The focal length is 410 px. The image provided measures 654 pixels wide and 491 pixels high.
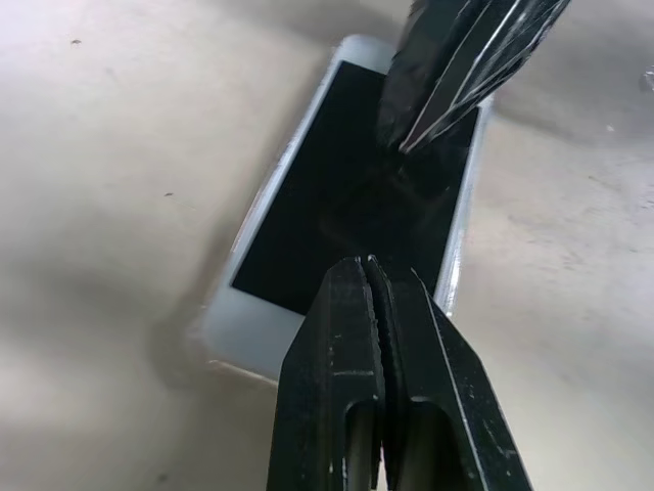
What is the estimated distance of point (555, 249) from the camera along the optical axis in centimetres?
12.5

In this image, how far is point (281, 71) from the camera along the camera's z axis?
0.145m

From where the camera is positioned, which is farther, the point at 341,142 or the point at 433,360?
the point at 341,142

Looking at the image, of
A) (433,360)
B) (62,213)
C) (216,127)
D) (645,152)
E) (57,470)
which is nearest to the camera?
(433,360)

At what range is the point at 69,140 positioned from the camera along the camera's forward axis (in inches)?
4.71

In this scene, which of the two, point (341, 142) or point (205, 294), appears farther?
point (341, 142)

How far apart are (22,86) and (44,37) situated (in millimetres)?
24

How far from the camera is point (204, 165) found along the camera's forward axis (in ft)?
0.399

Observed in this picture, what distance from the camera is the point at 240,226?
0.369 feet

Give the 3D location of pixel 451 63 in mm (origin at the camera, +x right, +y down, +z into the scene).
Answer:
(31, -46, 101)

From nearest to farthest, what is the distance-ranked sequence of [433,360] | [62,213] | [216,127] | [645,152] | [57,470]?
[433,360]
[57,470]
[62,213]
[216,127]
[645,152]

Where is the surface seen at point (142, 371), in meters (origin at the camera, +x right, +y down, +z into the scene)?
(-0.043, 0.029, 0.092)

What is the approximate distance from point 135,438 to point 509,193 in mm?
126

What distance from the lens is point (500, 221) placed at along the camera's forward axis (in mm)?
127

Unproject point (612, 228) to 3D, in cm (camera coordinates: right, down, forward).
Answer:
(9.4, -0.6, 13.1)

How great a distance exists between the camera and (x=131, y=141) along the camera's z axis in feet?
0.402

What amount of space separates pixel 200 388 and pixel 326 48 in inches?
5.06

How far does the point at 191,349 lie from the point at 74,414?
2.8 centimetres

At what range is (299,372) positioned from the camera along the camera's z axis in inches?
2.45

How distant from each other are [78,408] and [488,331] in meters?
0.102

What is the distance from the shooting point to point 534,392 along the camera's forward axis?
0.103 m

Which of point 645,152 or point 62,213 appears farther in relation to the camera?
point 645,152

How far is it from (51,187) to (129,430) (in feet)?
0.231
